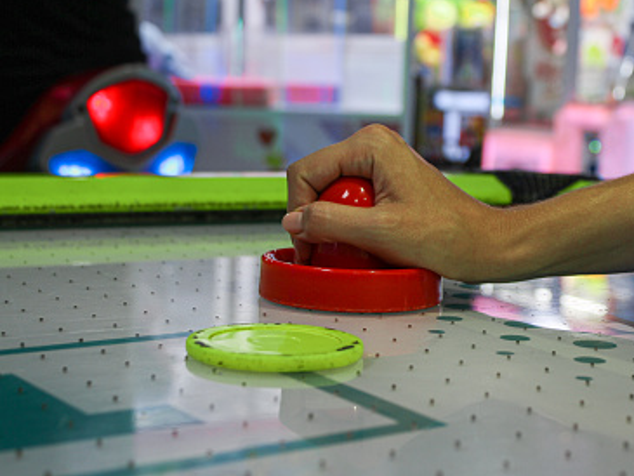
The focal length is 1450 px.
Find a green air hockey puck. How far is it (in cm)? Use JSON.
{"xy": [275, 348], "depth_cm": 67.9}
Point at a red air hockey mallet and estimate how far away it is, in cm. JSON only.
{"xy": [346, 271], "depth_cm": 79.0}
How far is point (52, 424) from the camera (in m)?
0.594
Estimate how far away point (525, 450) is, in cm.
58.9
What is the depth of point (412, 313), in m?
0.801
